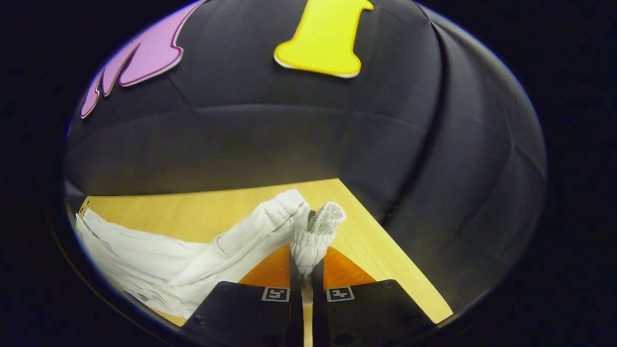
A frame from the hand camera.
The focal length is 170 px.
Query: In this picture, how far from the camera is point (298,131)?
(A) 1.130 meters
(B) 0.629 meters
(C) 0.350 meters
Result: C
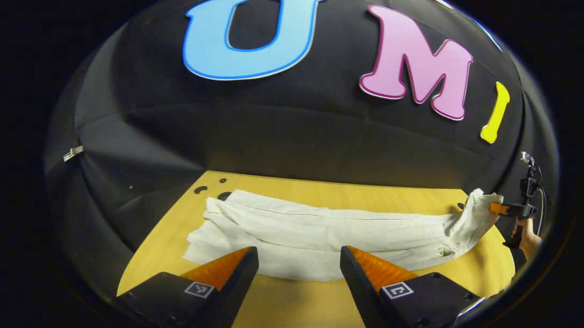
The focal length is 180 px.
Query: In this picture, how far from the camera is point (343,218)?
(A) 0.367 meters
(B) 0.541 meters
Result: A
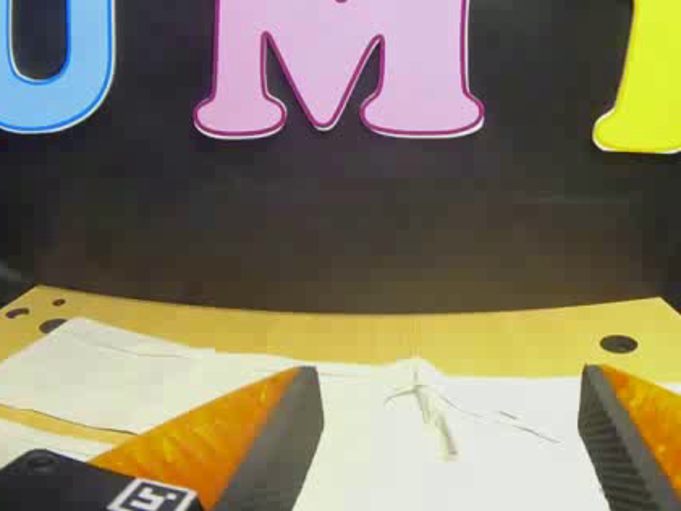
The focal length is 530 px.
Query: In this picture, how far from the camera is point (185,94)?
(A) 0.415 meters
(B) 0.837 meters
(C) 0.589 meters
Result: C
